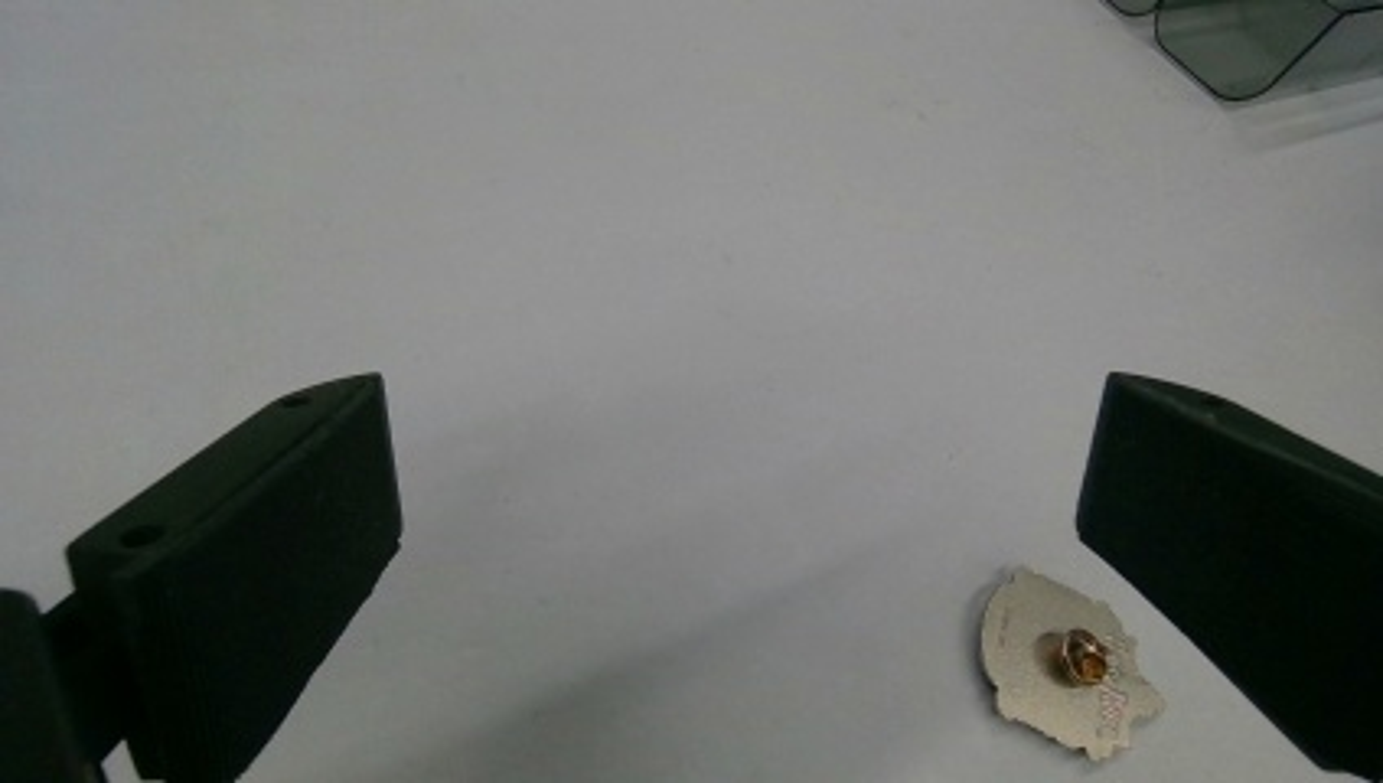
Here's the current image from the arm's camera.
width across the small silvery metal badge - 4.0 centimetres
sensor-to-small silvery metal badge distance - 14.6 centimetres
